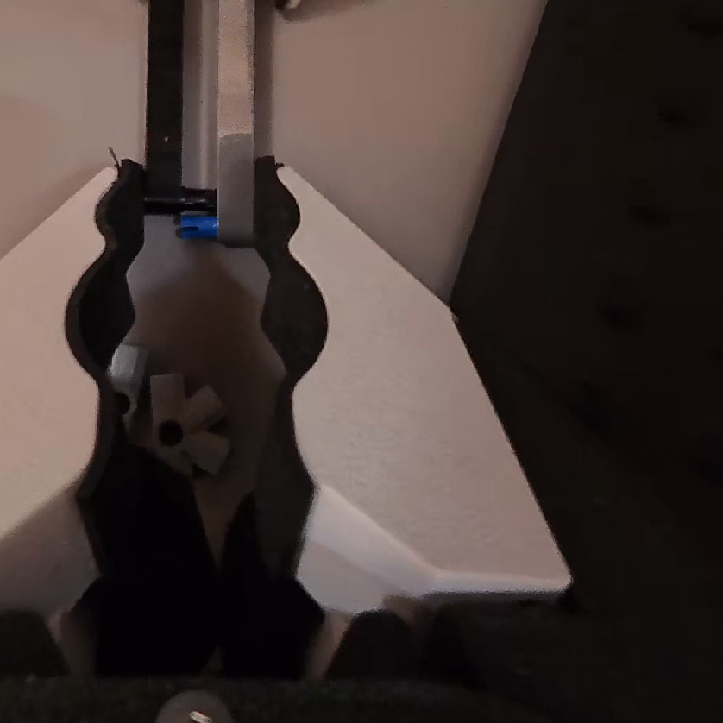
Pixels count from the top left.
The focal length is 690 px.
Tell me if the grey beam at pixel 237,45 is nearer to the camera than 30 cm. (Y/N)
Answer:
Y.
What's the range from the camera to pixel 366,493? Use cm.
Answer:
Approx. 7.7 cm.
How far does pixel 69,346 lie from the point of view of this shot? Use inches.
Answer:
Approx. 3.3 in.
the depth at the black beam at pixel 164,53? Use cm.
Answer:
Approx. 13.9 cm.
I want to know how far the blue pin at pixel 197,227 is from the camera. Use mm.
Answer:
Approx. 139 mm.
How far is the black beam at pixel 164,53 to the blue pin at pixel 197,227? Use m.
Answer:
Approx. 0.040 m.
